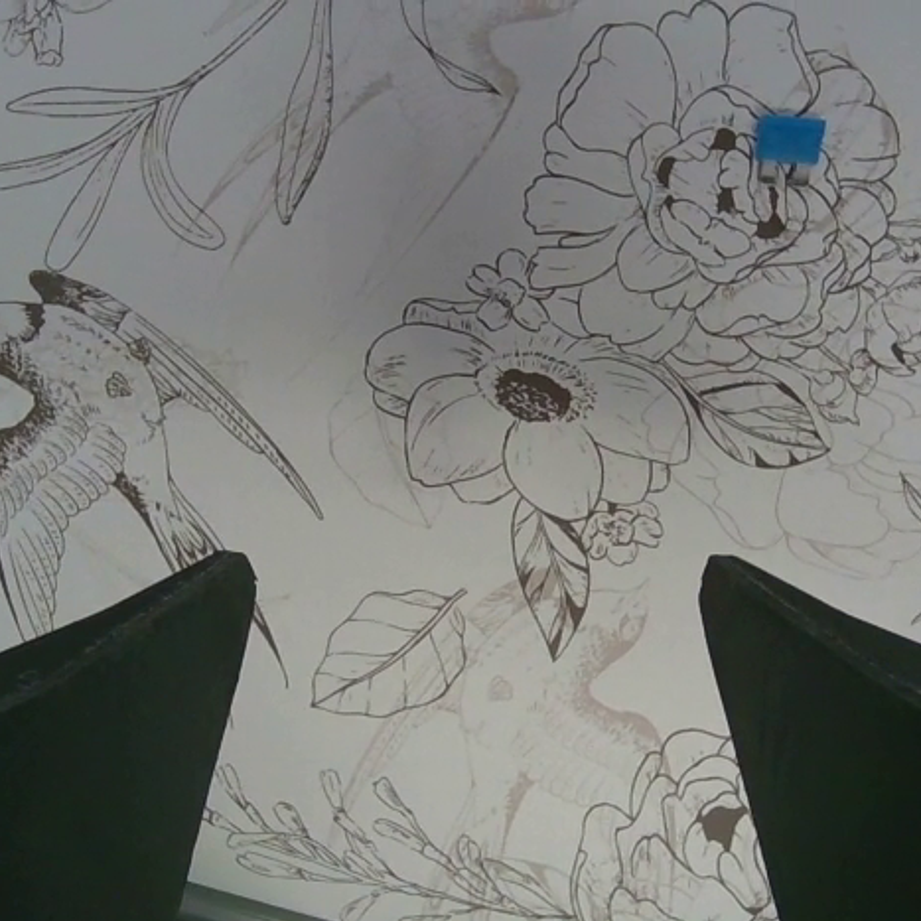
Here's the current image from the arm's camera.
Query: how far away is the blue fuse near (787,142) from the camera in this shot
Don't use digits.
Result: Twenty-two centimetres.
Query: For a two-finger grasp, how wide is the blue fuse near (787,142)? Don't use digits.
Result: Two centimetres.
